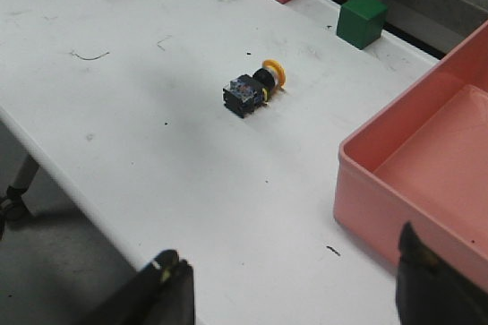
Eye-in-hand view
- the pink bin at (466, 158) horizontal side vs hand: right
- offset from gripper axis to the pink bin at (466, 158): right 20.3 cm / down 10.7 cm
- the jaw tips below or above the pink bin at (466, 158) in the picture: below
